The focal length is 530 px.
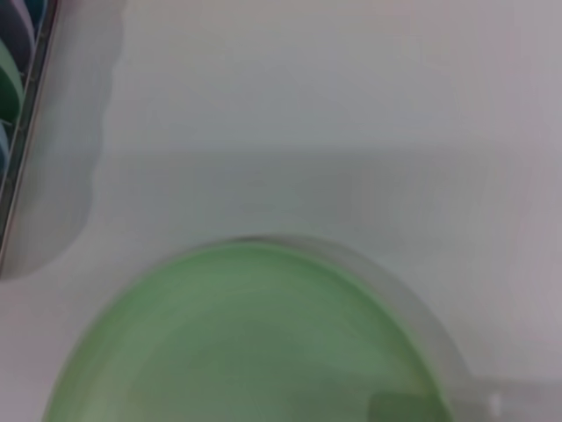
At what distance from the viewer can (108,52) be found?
1.201ft

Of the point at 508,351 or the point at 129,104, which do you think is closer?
the point at 508,351

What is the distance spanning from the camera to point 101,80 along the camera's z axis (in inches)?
14.26

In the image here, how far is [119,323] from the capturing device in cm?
31.5

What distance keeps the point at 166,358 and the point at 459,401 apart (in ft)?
0.521

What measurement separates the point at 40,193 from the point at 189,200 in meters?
0.111

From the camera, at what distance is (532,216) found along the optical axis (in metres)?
0.260

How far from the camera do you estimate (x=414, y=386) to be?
0.259 metres

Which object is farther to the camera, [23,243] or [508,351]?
[23,243]

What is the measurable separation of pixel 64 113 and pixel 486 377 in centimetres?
30.7

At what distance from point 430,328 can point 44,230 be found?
249 millimetres

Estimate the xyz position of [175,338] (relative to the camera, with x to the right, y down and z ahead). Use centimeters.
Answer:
(-6.4, 7.2, 30.5)

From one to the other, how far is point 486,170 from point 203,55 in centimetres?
18.6

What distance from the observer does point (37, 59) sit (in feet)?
1.213

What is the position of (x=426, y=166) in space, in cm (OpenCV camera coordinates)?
(7.3, -2.4, 28.0)

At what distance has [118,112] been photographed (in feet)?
1.153

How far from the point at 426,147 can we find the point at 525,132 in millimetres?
48

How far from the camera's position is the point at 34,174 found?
14.27 inches

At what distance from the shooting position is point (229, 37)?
0.337 meters

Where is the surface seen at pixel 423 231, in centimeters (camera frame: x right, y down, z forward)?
(7.0, 1.0, 27.4)
